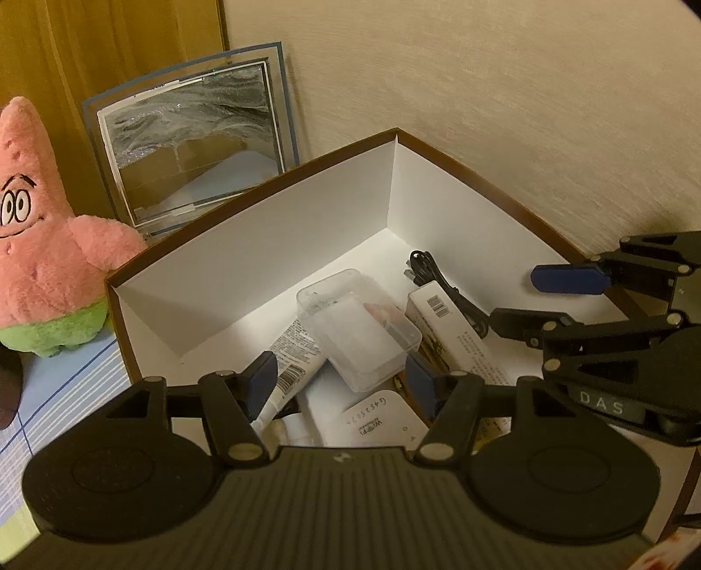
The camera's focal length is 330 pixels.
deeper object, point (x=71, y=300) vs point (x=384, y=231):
Point (x=384, y=231).
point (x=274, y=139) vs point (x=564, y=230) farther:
Point (x=274, y=139).
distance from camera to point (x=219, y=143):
30.0 centimetres.
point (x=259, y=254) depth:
24.0 centimetres.
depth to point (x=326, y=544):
3.8 centimetres.
